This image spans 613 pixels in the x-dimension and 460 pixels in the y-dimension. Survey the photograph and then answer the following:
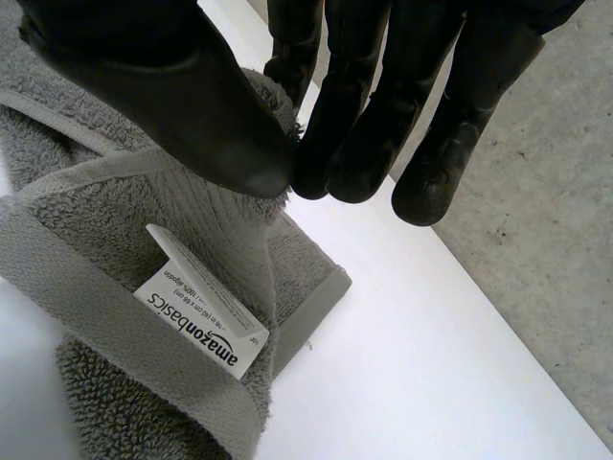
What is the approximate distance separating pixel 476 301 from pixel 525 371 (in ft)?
0.341

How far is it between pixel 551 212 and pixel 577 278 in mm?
95

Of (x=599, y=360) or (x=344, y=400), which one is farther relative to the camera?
(x=599, y=360)

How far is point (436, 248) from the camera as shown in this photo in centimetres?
56.0

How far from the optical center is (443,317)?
430mm

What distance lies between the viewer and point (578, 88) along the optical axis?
49.1 cm

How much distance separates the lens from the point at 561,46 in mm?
498

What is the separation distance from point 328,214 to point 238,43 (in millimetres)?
359

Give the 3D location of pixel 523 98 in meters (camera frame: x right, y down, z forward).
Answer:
(0.311, -0.181, 0.527)

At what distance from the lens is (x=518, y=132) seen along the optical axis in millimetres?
534

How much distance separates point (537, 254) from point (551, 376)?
0.174m

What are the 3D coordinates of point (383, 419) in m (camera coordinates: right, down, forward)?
(0.057, 0.136, 0.265)

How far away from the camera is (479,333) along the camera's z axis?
18.52 inches

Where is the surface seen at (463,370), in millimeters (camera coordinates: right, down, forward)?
(162, 146, 380)

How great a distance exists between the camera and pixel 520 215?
540mm

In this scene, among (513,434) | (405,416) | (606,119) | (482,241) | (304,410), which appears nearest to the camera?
(304,410)

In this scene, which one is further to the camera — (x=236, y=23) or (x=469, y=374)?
(x=236, y=23)

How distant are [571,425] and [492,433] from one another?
216 millimetres

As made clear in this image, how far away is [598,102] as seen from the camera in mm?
481

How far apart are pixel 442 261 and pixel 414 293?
151 mm

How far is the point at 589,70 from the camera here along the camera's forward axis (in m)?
0.484

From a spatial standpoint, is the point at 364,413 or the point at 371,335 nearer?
the point at 364,413

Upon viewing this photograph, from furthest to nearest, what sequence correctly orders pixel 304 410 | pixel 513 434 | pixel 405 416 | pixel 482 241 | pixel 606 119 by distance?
pixel 482 241 > pixel 606 119 > pixel 513 434 > pixel 405 416 > pixel 304 410
